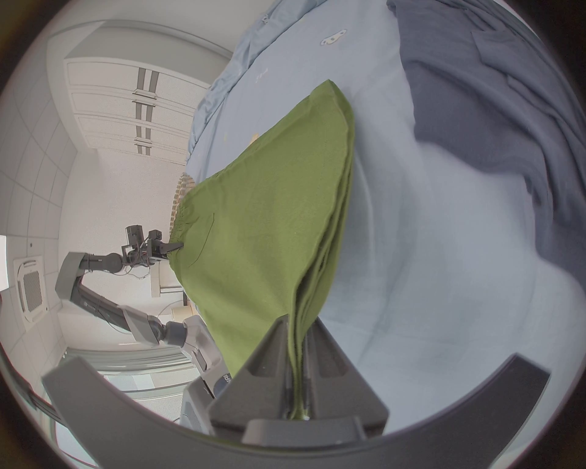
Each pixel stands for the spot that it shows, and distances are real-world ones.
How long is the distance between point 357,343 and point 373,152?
0.517ft

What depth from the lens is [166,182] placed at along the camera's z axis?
2.136m

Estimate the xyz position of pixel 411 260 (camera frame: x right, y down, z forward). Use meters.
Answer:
(0.080, 0.017, 0.090)

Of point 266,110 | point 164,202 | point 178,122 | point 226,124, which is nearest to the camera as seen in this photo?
point 266,110

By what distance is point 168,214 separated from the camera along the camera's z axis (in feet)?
7.868

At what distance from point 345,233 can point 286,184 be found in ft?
0.253

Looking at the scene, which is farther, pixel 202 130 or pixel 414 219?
pixel 202 130

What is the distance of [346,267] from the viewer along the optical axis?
0.124 meters

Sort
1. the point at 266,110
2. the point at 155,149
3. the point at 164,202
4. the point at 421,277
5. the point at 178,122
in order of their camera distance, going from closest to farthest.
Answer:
the point at 421,277 < the point at 266,110 < the point at 178,122 < the point at 155,149 < the point at 164,202

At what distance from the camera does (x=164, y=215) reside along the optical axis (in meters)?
2.372

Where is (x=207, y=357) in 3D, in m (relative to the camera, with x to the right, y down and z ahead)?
(-0.225, 0.322, 0.322)

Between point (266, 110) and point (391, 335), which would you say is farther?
point (266, 110)

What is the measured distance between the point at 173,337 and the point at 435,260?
630 millimetres

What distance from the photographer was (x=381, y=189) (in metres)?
0.108

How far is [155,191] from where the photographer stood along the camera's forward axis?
2.064 meters

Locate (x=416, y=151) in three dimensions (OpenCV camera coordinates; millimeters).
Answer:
(90, -61, 88)

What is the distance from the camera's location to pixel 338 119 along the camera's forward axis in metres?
0.113

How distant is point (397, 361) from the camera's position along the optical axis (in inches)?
3.28

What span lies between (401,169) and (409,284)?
82 mm

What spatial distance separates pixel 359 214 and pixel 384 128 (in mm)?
78

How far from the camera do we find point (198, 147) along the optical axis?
77.6cm

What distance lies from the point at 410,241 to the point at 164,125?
2.160m

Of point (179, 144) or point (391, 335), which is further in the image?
point (179, 144)
